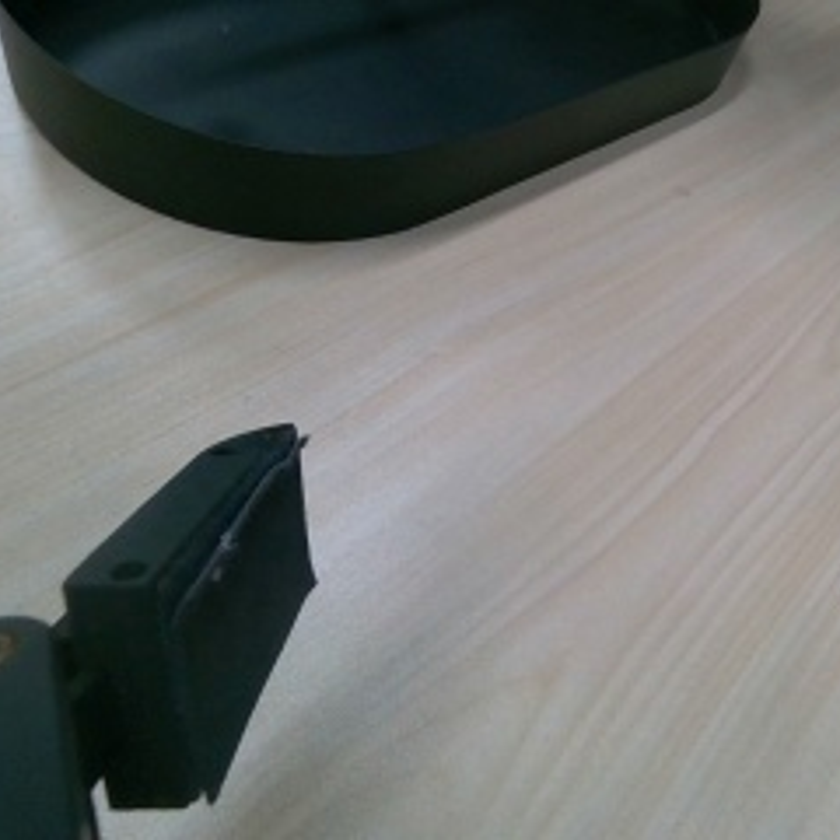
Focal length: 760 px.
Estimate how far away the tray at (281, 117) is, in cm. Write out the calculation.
True span ~ 19.8 cm
Edges: (33, 120), (652, 120)
Apparent span = 652 - 33 = 619 px
Depth = focal length * true span / apparent span = 760 * 19.8 / 619 = 24.3 cm
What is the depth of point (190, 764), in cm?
6.8
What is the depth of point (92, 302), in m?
0.178
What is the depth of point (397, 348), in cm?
19.6
